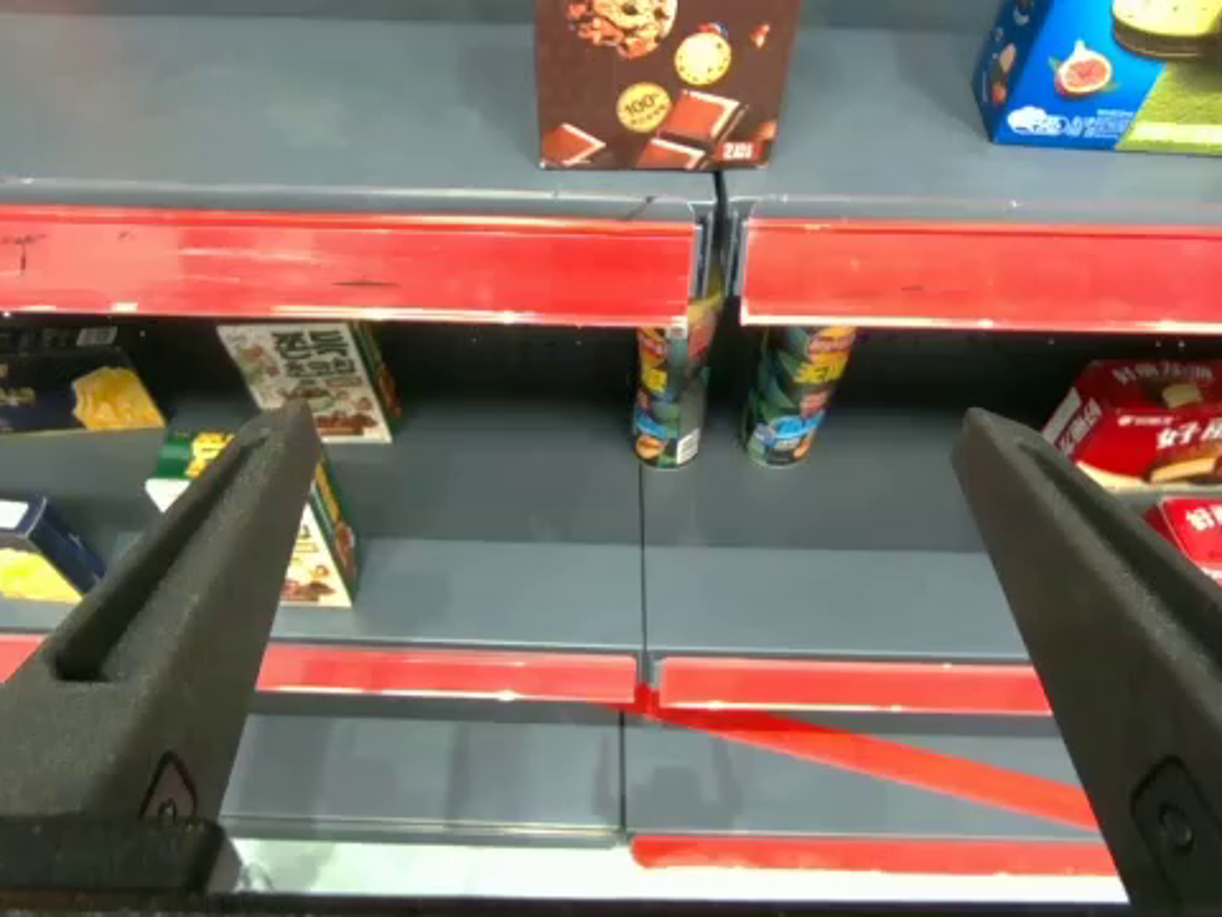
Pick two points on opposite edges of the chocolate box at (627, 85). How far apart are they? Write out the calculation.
True size: about 9.1 cm
Endpoints: (538, 85), (782, 85)
Size in pixels = 782 - 538 = 244 px
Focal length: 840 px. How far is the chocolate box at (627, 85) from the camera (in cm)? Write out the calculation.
Distance = focal length * true size / size in pixels = 840 * 9.1 / 244 = 31.3 cm
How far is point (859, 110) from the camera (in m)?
0.356
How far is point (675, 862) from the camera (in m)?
0.889
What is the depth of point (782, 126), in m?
0.349
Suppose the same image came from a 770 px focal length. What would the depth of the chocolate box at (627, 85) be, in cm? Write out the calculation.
Distance = focal length * true size / size in pixels = 770 * 9.1 / 244 = 28.7 cm
